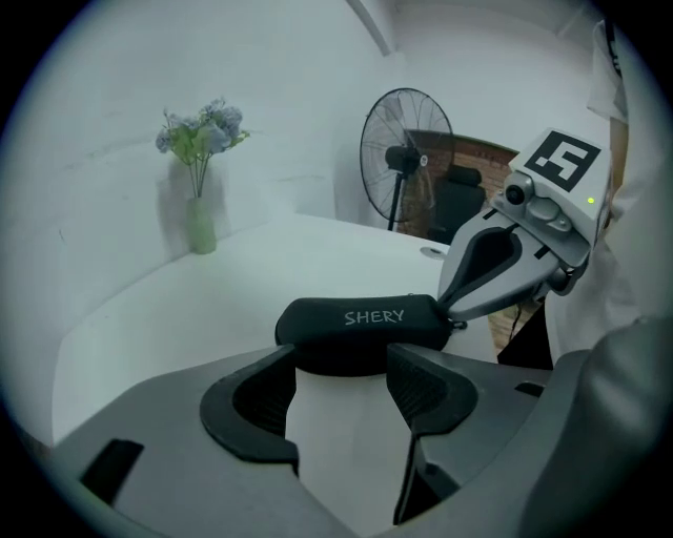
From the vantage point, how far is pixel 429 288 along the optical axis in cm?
24.2

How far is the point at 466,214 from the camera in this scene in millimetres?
1163

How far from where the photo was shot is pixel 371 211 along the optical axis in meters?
1.368

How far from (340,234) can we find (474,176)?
5.020 feet

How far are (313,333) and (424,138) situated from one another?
4.658ft

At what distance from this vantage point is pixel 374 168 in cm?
73.3

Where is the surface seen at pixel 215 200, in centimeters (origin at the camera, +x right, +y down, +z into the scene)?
(-32.3, -17.5, 32.9)

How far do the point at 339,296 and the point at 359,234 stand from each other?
24.8cm

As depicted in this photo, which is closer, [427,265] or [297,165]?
[427,265]

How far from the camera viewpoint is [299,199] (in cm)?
59.8

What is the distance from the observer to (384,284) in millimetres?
249

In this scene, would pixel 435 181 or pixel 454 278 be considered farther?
pixel 435 181

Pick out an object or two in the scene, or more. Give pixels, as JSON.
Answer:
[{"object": "case", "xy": [363, 325]}]

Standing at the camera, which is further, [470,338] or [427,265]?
[427,265]

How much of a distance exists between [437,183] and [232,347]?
166.4 cm

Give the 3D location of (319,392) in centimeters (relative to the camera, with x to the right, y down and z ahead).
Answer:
(-1.8, 10.5, 11.4)

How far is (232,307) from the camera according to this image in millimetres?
188

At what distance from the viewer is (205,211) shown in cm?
27.0
